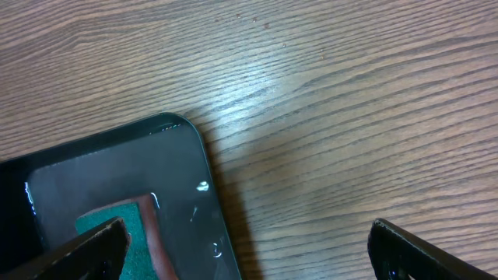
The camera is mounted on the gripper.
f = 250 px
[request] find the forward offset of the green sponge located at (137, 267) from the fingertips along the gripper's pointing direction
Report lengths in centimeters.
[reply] About 6.7 cm.
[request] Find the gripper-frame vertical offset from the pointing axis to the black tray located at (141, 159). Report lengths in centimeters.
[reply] Down 3.7 cm.
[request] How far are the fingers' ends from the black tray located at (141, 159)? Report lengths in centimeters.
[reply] About 15.8 cm.
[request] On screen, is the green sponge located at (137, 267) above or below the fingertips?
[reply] Below.
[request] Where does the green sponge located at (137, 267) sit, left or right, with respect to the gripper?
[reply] Left.
